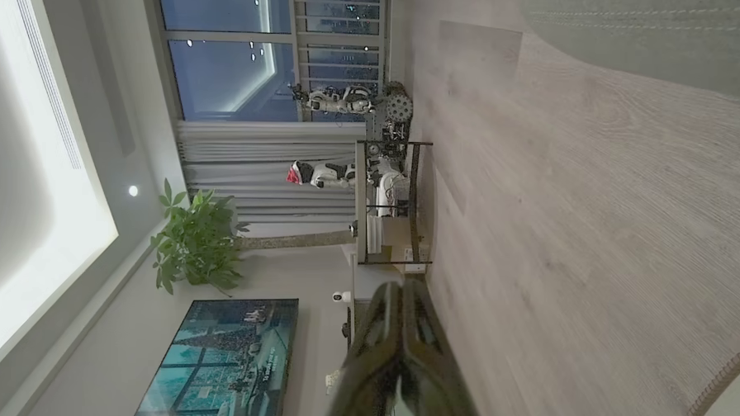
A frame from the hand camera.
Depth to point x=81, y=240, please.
Approx. 336 centimeters.
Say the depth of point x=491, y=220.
Approx. 144 centimeters.
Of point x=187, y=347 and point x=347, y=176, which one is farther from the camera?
Point x=347, y=176.
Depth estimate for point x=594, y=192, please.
Approx. 81 centimeters.
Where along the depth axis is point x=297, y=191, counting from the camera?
Approx. 404 centimeters.
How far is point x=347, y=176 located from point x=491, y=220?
Approx. 225 centimeters.
